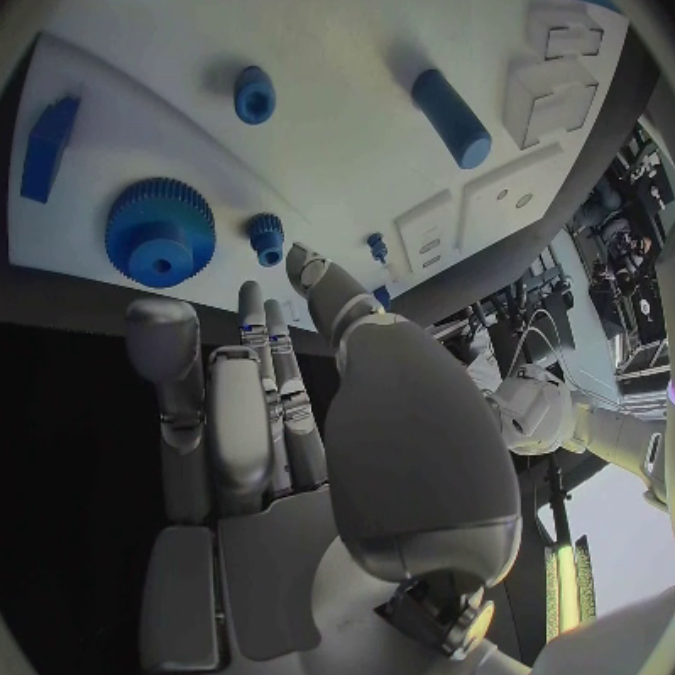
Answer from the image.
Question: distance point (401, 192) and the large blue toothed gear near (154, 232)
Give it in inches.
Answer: around 6.0 inches

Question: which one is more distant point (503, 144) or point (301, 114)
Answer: point (503, 144)

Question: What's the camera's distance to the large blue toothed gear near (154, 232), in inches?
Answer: around 3.2 inches

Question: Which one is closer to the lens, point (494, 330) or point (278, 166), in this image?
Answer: point (278, 166)

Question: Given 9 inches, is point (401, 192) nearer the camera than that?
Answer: yes

